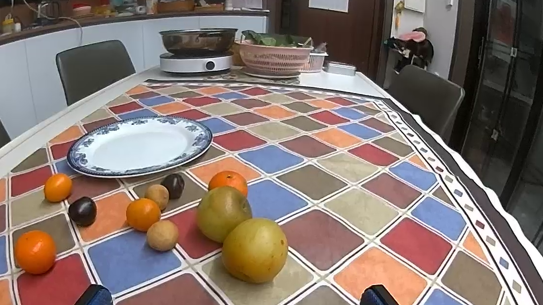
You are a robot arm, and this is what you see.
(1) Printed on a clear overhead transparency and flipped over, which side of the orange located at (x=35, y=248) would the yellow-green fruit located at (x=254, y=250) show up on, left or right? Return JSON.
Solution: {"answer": "left"}
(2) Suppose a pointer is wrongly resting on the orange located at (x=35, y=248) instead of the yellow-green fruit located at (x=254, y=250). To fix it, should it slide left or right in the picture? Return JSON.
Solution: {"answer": "right"}
